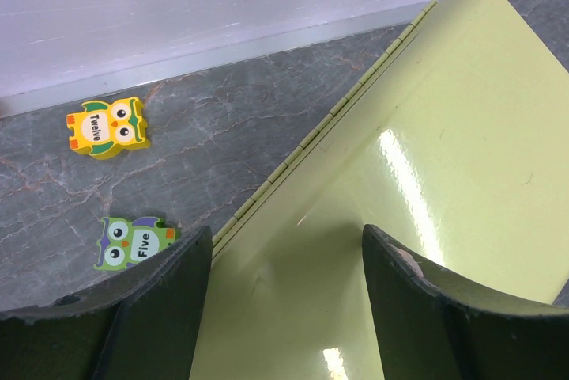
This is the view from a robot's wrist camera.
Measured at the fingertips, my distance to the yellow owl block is 261 mm.
